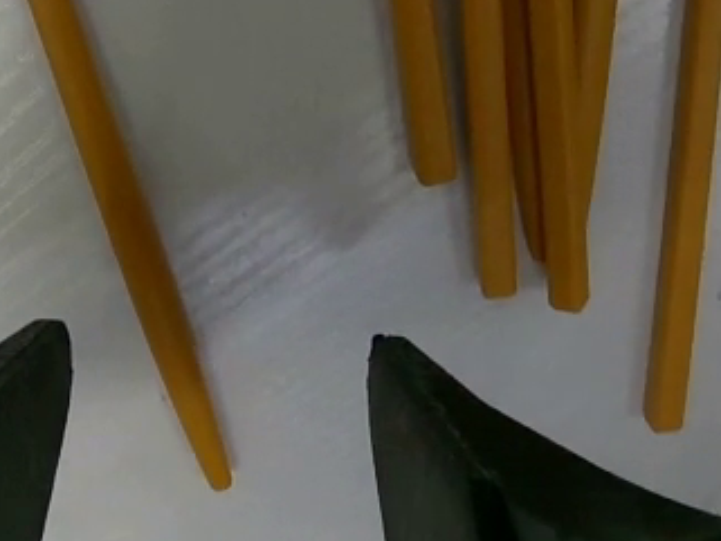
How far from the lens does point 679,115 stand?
6.59 inches

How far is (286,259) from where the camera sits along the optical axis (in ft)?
0.56

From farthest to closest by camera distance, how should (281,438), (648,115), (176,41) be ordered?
1. (281,438)
2. (648,115)
3. (176,41)

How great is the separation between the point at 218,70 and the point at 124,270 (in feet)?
0.14

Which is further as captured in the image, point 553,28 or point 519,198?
point 519,198

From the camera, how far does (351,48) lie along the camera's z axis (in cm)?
15.1

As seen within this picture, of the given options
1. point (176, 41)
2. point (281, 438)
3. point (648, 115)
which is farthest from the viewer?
point (281, 438)

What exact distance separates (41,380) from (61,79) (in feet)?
0.17

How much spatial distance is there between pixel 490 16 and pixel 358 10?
2.2 centimetres

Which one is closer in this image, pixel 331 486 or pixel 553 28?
pixel 553 28

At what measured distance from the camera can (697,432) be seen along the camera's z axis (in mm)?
210

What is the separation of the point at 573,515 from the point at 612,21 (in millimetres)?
104

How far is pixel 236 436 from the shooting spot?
189 mm

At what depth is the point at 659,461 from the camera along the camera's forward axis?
0.21 meters

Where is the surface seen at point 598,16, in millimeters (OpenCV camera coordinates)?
(39, -42, 152)

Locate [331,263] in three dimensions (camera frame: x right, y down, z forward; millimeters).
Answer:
(-6, -1, 171)

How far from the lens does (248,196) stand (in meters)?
0.16

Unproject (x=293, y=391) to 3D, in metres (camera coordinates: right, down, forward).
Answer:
(-0.014, 0.025, 0.185)

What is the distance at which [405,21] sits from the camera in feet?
0.48

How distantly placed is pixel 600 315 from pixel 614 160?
0.114ft

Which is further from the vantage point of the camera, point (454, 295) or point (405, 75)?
point (454, 295)

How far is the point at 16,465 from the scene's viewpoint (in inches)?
4.59

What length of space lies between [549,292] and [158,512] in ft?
0.32
